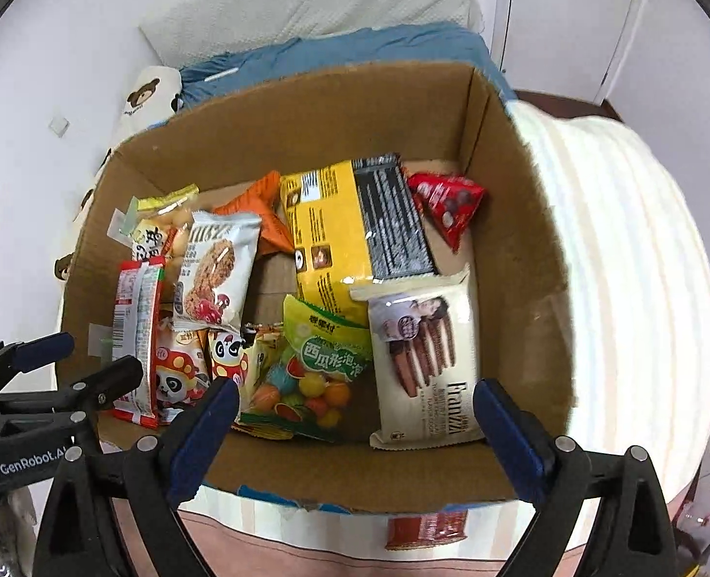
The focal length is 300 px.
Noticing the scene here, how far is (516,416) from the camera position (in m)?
0.079

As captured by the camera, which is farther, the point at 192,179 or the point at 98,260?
the point at 192,179

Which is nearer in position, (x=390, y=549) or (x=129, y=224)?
(x=390, y=549)

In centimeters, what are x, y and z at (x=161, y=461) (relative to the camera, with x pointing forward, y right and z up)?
(5.8, -5.1, -4.6)

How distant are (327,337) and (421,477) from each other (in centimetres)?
10.4

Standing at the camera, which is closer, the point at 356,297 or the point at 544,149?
the point at 356,297

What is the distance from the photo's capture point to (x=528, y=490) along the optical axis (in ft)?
0.195

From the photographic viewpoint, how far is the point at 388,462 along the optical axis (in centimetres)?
15.7

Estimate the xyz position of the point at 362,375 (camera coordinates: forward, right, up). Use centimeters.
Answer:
(19.9, 0.5, -5.9)

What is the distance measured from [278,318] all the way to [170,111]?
3.901 feet

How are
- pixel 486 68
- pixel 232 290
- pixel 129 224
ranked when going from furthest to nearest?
pixel 486 68 → pixel 129 224 → pixel 232 290

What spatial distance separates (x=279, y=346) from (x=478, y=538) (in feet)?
0.757

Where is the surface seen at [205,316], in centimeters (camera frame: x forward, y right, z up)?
(19.8, -10.8, -2.0)

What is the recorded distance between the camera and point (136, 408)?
0.178 m

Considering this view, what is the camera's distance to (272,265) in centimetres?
25.6

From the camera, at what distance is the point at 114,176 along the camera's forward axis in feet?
0.695

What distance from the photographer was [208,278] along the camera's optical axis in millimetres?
202

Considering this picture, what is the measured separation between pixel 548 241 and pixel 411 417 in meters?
0.132

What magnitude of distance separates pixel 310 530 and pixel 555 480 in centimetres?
23.3

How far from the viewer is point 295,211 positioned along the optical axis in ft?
0.726

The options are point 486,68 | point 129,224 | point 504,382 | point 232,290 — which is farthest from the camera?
point 486,68

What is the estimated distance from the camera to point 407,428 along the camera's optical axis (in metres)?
0.179

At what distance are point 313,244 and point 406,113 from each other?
0.403 feet
